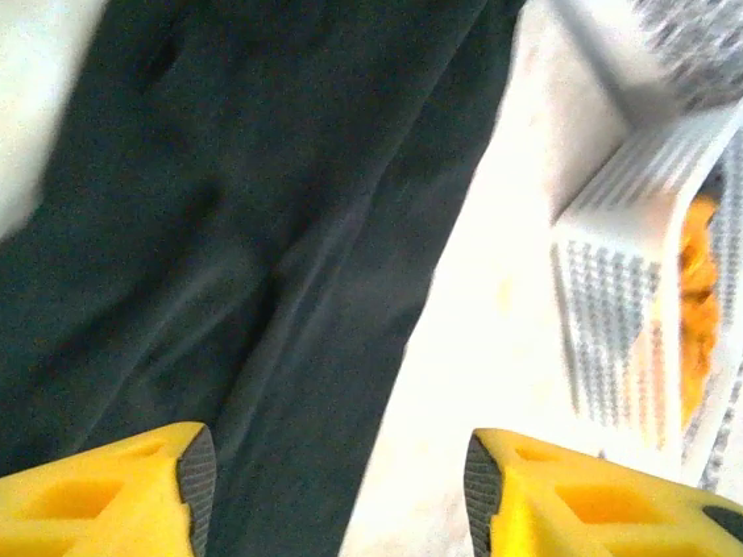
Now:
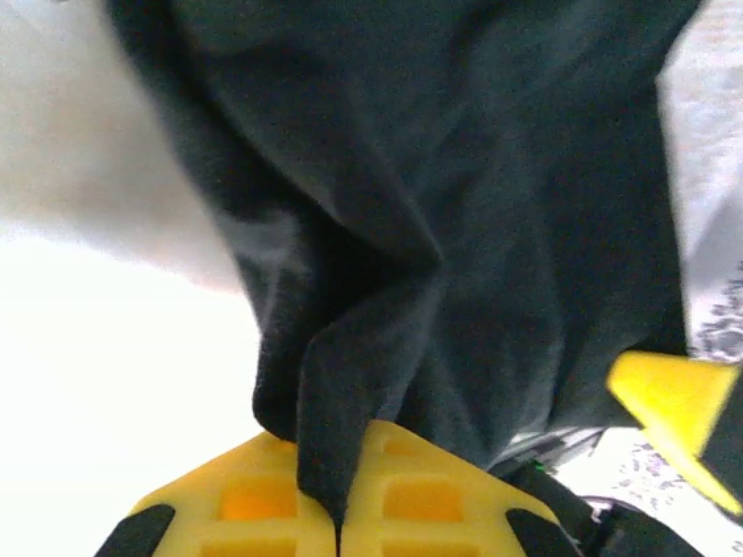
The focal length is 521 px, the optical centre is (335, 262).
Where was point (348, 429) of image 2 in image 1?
on the gripper
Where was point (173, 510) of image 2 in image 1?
on the gripper
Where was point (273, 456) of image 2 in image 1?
on the gripper
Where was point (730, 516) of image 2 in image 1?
out of view
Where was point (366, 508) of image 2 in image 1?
on the gripper
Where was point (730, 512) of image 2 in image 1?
out of view
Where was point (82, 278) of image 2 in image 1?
out of view
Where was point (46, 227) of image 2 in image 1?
out of view
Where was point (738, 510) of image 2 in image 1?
out of view
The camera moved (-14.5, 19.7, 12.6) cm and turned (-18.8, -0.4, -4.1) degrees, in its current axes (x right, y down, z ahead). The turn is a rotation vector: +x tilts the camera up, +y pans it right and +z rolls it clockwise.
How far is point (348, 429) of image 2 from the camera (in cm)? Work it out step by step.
Same point in image 1: it moves with the camera, so can't triangulate
Estimated depth: about 8.0 cm
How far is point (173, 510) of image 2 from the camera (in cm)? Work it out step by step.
Same point in image 1: it moves with the camera, so can't triangulate
Estimated depth: about 6.2 cm
